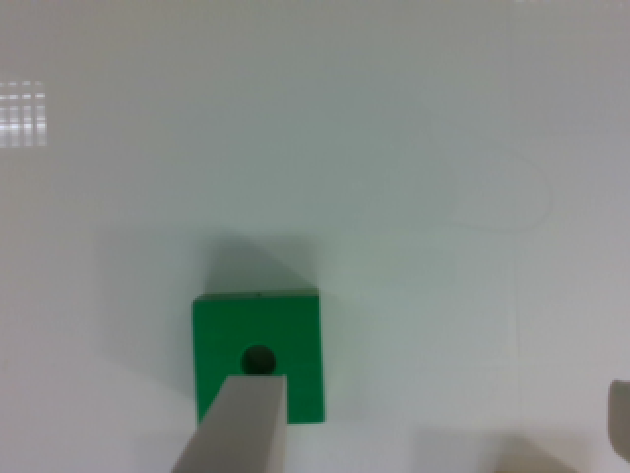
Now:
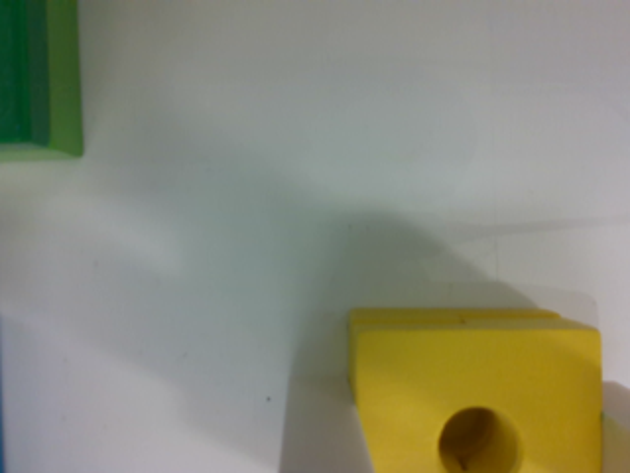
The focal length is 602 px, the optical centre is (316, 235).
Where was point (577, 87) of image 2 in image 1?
[568, 367]
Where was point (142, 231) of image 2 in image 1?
[352, 439]
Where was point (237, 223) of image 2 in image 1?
[398, 435]
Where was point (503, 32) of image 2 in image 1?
[530, 341]
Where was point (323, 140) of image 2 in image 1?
[441, 394]
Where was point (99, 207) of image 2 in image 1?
[331, 428]
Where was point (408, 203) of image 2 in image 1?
[484, 425]
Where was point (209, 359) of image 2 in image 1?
out of view
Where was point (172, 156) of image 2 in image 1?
[366, 402]
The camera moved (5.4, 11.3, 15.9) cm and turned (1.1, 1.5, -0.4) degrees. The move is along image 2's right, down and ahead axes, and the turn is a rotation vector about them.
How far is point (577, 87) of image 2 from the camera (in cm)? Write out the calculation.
Match in image 1: (568, 367)
Lens distortion: small
With the camera's turn undone = (568, 367) rotated by (-1.1, -1.5, 0.4) degrees = (550, 379)
Shift in y = 379 - 87 = 292 px
Pixels from centre = 379 - 235 = 144 px
Depth = (focal length * move down - pixels from centre * move ahead) / shift = (602 * 11.3 - 144 * 15.9) / 292 = (6802.6 - 2289.6) / 292 = 4513 / 292 = 15.5 cm
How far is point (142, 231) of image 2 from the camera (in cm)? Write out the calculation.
Match in image 1: (352, 439)
Lens distortion: small
With the camera's turn undone = (352, 439) rotated by (-1.1, -1.5, 0.4) degrees = (335, 452)
Shift in y = 452 - 231 = 221 px
Pixels from centre = 452 - 235 = 217 px
Depth = (focal length * move down - pixels from centre * move ahead) / shift = (602 * 11.3 - 217 * 15.9) / 221 = (6802.6 - 3450.3) / 221 = 3352.3 / 221 = 15.2 cm
